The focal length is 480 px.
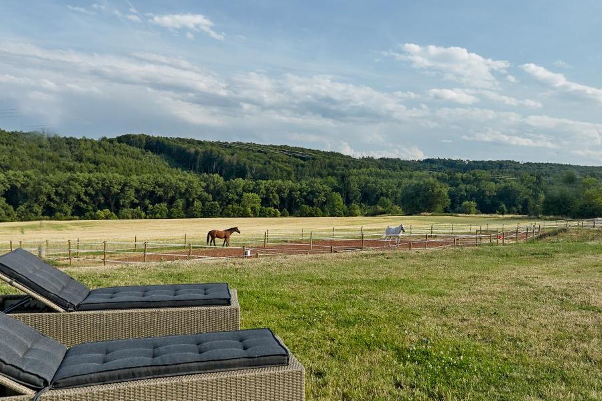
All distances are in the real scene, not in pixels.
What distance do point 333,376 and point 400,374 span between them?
2.19ft

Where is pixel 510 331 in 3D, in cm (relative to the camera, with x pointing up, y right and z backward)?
(-175, 279, -606)

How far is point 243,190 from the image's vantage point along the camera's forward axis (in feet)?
234

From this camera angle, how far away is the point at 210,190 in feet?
231

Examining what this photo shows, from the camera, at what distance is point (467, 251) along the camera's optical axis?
1627 cm

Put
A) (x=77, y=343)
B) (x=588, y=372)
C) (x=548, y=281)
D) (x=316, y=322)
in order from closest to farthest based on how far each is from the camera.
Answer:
(x=588, y=372)
(x=77, y=343)
(x=316, y=322)
(x=548, y=281)

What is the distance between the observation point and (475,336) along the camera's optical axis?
19.4ft

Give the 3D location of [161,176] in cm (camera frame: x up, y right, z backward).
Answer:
(335, -1999, -7169)

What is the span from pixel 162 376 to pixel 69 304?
260 centimetres

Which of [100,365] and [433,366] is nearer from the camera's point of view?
[100,365]

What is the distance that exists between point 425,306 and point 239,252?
16939 millimetres

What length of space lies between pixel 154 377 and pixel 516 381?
10.7ft

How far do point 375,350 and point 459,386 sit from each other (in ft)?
4.33

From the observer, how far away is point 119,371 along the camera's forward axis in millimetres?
3442

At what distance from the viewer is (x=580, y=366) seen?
470 centimetres

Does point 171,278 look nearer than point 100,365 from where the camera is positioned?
No

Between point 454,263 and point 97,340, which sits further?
point 454,263

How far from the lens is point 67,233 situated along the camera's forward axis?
1620 inches

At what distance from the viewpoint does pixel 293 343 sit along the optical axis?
18.7 ft

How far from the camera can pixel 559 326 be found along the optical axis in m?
6.29

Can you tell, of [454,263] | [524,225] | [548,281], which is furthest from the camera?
[524,225]

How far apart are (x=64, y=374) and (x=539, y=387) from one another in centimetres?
393

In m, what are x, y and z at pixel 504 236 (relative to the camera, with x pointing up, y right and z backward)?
(-2.35, 13.07, -29.51)
